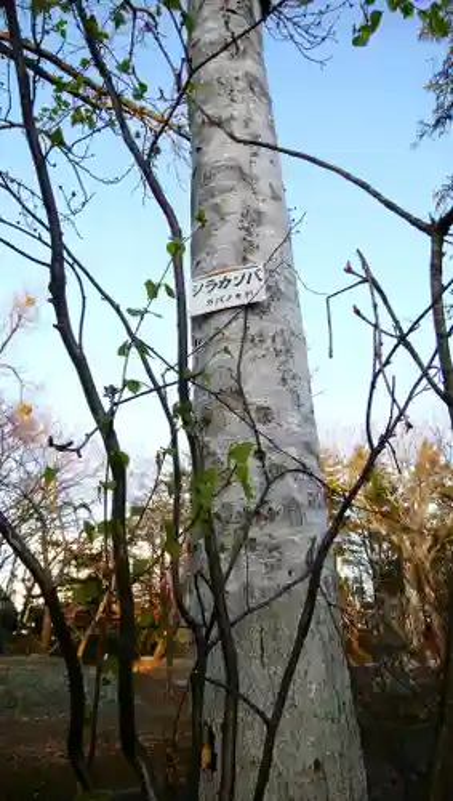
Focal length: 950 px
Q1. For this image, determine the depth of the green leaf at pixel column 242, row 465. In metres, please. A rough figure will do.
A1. 1.4

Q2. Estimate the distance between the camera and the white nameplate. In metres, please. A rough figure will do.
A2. 2.2

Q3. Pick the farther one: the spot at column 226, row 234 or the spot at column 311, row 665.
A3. spot at column 226, row 234

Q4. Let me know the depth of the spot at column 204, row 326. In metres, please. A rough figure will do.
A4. 2.3

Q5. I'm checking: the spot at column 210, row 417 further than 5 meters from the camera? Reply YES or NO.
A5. NO

